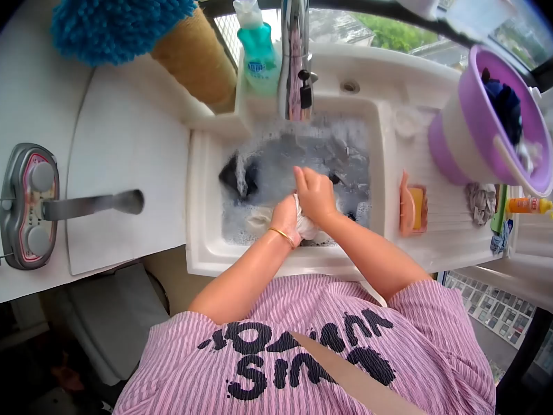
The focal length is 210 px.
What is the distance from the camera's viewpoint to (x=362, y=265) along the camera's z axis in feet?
1.172

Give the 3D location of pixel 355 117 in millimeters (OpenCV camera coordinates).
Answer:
(231, -261, 551)

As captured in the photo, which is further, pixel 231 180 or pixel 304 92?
pixel 231 180

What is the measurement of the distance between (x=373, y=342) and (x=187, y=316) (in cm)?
28.0

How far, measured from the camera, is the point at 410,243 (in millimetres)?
484

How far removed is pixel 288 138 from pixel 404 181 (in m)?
0.333

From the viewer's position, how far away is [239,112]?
46.3 cm

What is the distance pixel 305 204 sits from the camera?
43.0 cm

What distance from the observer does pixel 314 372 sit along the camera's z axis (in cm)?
16.6

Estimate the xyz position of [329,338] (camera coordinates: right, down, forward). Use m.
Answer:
(0.068, 0.167, 0.228)

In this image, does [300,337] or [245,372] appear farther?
[300,337]

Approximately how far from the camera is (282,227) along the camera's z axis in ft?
1.309

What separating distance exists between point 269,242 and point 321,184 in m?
0.159

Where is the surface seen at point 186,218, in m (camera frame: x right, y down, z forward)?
(-0.234, 0.030, 0.518)

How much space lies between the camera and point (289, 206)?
0.421 m

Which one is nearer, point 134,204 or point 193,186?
point 134,204

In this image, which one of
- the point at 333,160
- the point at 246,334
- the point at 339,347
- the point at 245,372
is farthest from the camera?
the point at 333,160

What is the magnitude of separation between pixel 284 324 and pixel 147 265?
63.29 inches

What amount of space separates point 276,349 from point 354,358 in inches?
3.62

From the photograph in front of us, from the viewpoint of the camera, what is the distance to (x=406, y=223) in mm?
447

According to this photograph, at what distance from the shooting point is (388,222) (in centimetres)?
48.1

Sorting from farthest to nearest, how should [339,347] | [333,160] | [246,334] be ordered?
[333,160], [246,334], [339,347]

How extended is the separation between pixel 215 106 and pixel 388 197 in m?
0.494
